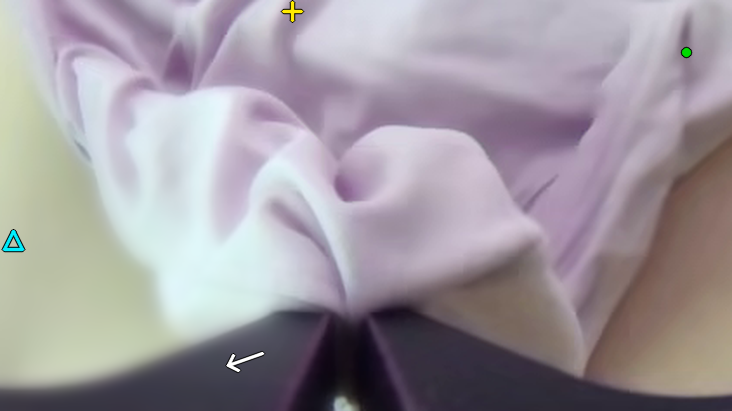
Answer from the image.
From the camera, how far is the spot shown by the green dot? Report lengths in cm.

About 20.1 cm from the camera.

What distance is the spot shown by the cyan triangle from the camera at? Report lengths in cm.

The camera is 40.9 cm from the spot shown by the cyan triangle.

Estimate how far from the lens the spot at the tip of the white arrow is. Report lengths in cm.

The depth is 6.6 cm.

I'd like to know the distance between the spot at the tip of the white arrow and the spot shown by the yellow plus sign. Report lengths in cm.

Around 24.3 cm.

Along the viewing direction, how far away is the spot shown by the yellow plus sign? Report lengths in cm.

28.1 cm from the camera.

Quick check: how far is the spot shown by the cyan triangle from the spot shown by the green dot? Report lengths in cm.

I'd say 45.9 cm.

